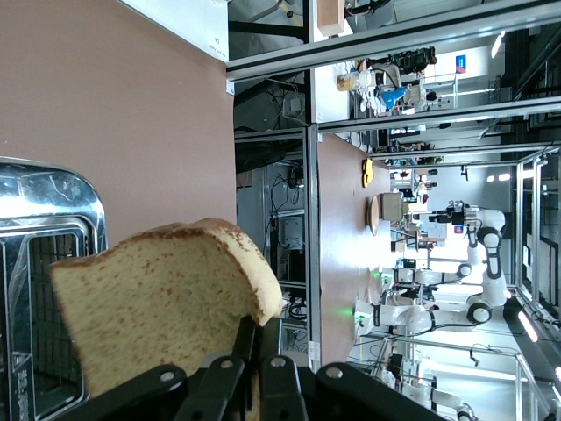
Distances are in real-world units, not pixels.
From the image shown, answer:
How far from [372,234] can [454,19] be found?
200.7cm

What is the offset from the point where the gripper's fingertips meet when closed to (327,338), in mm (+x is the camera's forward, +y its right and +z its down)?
(1319, 207, 494)

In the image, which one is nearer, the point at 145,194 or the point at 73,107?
the point at 73,107

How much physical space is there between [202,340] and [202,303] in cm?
1.9

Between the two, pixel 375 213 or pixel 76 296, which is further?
pixel 375 213

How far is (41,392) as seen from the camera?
25.6 centimetres

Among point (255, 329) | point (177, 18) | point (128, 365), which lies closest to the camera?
point (255, 329)

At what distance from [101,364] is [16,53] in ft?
1.308

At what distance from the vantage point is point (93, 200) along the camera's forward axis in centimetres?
28.8

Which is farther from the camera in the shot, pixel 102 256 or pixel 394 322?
pixel 394 322

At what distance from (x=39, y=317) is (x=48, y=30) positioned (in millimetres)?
373

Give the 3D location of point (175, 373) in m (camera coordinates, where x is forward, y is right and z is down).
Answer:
(0.110, -0.035, 0.053)

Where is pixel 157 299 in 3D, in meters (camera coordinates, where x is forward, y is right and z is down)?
(0.180, -0.067, 0.047)

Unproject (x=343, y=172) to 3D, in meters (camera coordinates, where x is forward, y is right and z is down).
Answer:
(1.759, 0.313, -0.204)

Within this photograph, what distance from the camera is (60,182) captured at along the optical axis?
263 millimetres

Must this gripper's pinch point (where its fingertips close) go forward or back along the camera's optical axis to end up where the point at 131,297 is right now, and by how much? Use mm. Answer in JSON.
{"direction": "forward", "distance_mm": 21}

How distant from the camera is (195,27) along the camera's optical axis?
68.9 centimetres

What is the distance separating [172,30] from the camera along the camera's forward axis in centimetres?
62.9

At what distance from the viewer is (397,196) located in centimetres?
260.3

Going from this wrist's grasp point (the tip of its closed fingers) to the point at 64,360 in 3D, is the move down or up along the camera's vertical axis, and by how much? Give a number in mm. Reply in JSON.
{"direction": "down", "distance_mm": 62}

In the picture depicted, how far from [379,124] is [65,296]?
132.9 cm

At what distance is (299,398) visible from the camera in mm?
91

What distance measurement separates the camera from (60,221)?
26.2 cm

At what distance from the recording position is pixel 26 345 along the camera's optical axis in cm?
24.1

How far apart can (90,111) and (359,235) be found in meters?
1.790

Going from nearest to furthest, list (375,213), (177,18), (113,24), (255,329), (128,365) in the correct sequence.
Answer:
1. (255,329)
2. (128,365)
3. (113,24)
4. (177,18)
5. (375,213)

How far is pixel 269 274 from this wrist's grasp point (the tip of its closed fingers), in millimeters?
30
